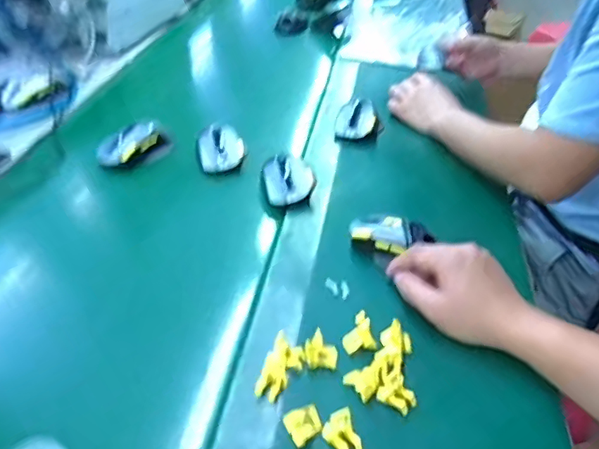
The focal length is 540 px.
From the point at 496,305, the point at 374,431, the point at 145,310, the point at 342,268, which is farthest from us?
the point at 145,310

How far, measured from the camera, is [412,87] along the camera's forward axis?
0.915 meters

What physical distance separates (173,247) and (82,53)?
462 millimetres

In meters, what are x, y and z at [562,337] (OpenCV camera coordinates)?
(0.237, 0.102, 0.475)

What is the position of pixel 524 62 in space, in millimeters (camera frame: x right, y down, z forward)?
(415, -299, 979)

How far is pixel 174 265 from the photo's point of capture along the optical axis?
796mm

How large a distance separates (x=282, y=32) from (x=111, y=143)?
60.8cm

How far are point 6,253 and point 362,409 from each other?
510 millimetres

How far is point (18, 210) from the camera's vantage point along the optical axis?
2.454 ft

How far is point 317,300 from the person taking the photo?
1.944 ft

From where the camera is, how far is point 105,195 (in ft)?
2.613

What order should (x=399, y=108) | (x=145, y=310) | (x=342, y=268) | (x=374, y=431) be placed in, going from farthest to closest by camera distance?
(x=399, y=108)
(x=145, y=310)
(x=342, y=268)
(x=374, y=431)

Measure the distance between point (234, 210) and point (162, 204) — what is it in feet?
0.339

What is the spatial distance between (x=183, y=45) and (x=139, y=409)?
0.903 metres

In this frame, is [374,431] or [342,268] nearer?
[374,431]

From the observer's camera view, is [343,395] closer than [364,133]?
Yes

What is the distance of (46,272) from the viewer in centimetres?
73.9

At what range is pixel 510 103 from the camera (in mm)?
1026

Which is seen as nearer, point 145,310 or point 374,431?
point 374,431

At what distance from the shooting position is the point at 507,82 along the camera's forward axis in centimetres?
101.3

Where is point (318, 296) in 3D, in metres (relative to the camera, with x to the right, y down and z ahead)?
(0.021, 0.079, 0.595)

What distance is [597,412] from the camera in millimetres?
441

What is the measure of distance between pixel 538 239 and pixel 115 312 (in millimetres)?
624
